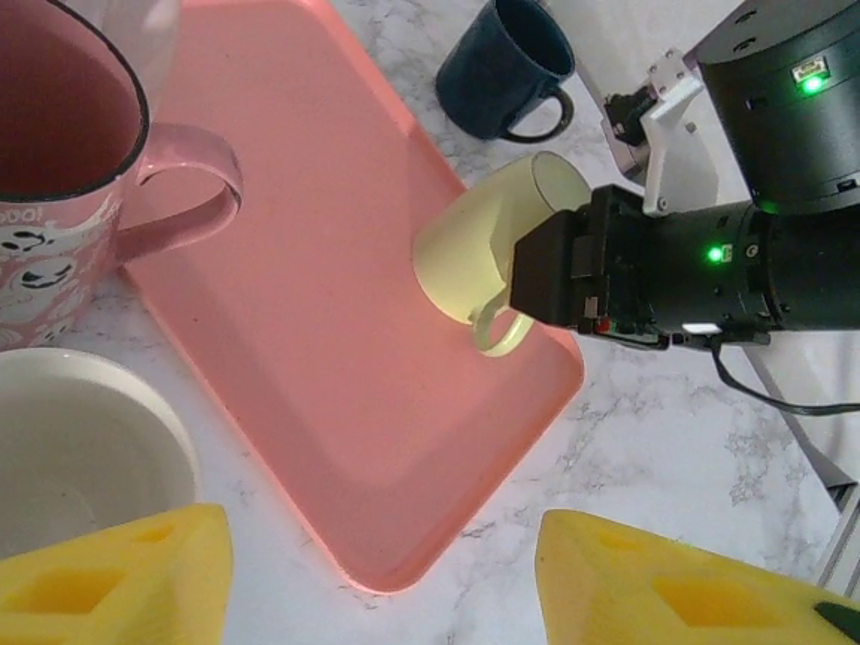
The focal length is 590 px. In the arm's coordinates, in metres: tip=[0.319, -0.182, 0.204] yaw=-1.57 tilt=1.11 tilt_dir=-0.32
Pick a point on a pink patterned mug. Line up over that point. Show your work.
Pink patterned mug: at (9, 179)
Spot straight below the gripper: (142, 616)
Error right in the picture ≈ -0.097 m
Error up in the picture ≈ 0.171 m
Picture right, in the arm's axes = (cos(yaw), sin(yaw)) = (cos(-1.57), sin(-1.57)) = (0.001, -1.000)
Picture up, in the arm's axes = (-sin(yaw), cos(yaw)) = (1.000, 0.001)
Move = error right × picture right + error up × picture up = -0.097 × (0.001, -1.000) + 0.171 × (1.000, 0.001) = (0.171, 0.097) m
New position = tip + move = (0.319, -0.182) + (0.171, 0.097) = (0.490, -0.085) m
Length of the move = √(0.171² + 0.097²) = 0.197 m
Lined up before the move (within 0.02 m)? 0.197 ≥ 0.02, so no
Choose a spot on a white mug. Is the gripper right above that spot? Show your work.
White mug: at (32, 463)
Spot straight below the gripper: (142, 616)
Error right in the picture ≈ -0.055 m
Error up in the picture ≈ 0.049 m
Picture right, in the arm's axes = (cos(yaw), sin(yaw)) = (cos(-1.57), sin(-1.57)) = (0.001, -1.000)
Picture up, in the arm's axes = (-sin(yaw), cos(yaw)) = (1.000, 0.001)
Move = error right × picture right + error up × picture up = -0.055 × (0.001, -1.000) + 0.049 × (1.000, 0.001) = (0.049, 0.055) m
New position = tip + move = (0.319, -0.182) + (0.049, 0.055) = (0.368, -0.127) m
Length of the move = √(0.049² + 0.055²) = 0.074 m
Lined up (within 0.02 m)? 0.074 ≥ 0.02, so no
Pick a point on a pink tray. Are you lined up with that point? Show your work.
Pink tray: at (308, 344)
Spot straight below the gripper: (142, 616)
Error right in the picture ≈ 0.062 m
Error up in the picture ≈ 0.147 m
Picture right, in the arm's axes = (cos(yaw), sin(yaw)) = (cos(-1.57), sin(-1.57)) = (0.001, -1.000)
Picture up, in the arm's axes = (-sin(yaw), cos(yaw)) = (1.000, 0.001)
Move = error right × picture right + error up × picture up = 0.062 × (0.001, -1.000) + 0.147 × (1.000, 0.001) = (0.147, -0.062) m
New position = tip + move = (0.319, -0.182) + (0.147, -0.062) = (0.466, -0.244) m
Length of the move = √(0.147² + (-0.062)²) = 0.160 m
Lined up (within 0.02 m)? 0.160 ≥ 0.02, so no
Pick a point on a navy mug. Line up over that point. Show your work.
Navy mug: at (502, 67)
Spot straight below the gripper: (142, 616)
Error right in the picture ≈ 0.176 m
Error up in the picture ≈ 0.397 m
Picture right, in the arm's axes = (cos(yaw), sin(yaw)) = (cos(-1.57), sin(-1.57)) = (0.001, -1.000)
Picture up, in the arm's axes = (-sin(yaw), cos(yaw)) = (1.000, 0.001)
Move = error right × picture right + error up × picture up = 0.176 × (0.001, -1.000) + 0.397 × (1.000, 0.001) = (0.397, -0.176) m
New position = tip + move = (0.319, -0.182) + (0.397, -0.176) = (0.716, -0.358) m
Length of the move = √(0.397² + (-0.176)²) = 0.434 m
Lined up before the move (within 0.02 m)? 0.434 ≥ 0.02, so no
